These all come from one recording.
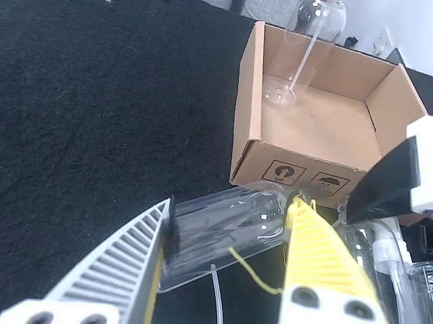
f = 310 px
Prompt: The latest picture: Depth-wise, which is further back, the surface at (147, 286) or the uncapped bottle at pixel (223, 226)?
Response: uncapped bottle at pixel (223, 226)

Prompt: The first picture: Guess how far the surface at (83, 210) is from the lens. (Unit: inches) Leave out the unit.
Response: 7.8

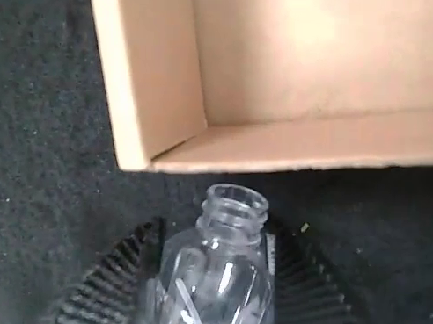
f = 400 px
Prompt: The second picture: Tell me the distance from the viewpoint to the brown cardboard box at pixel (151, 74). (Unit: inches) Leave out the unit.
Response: 3.8

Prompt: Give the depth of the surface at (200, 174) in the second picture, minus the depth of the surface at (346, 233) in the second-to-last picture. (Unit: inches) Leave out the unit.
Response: -2.0

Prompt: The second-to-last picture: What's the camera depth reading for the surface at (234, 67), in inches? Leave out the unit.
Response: 12.8

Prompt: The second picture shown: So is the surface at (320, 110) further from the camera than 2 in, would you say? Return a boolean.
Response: true

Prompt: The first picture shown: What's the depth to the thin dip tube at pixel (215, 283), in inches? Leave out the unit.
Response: 7.4

